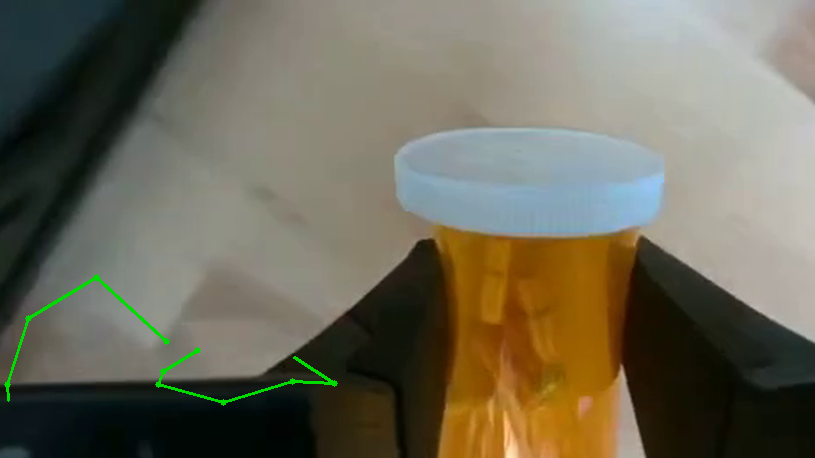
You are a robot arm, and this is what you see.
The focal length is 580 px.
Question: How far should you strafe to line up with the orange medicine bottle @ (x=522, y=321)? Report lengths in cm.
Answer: 0.2 cm to the left

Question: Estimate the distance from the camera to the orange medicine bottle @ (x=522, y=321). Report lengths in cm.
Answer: approximately 9.0 cm

